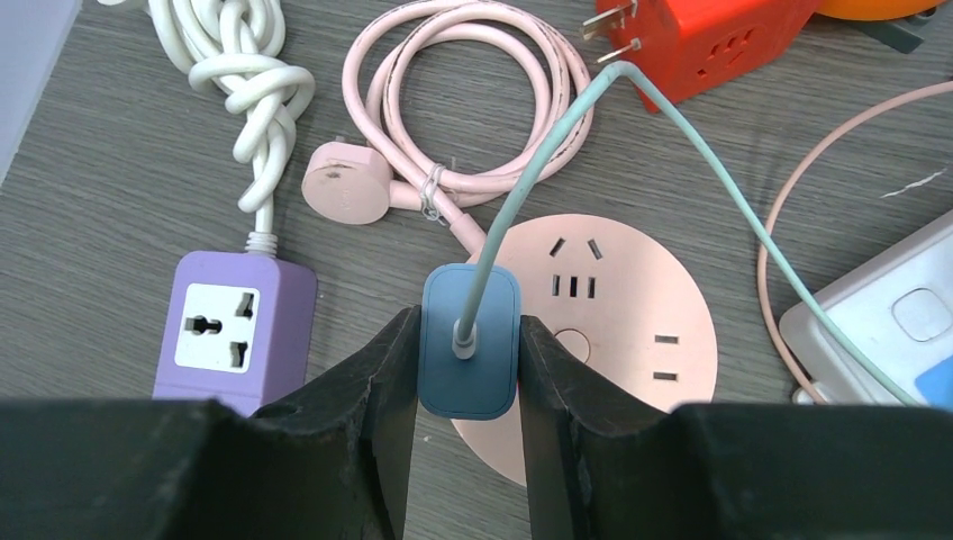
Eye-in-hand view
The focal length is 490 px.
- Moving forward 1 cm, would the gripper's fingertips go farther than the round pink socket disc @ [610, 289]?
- no
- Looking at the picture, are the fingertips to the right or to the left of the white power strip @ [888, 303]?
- left
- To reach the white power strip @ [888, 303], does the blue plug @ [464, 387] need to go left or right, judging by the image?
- right
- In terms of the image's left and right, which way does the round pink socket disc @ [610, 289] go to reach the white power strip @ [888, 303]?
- right
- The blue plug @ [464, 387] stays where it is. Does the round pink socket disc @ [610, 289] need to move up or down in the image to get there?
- down
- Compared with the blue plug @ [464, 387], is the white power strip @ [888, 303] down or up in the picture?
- up
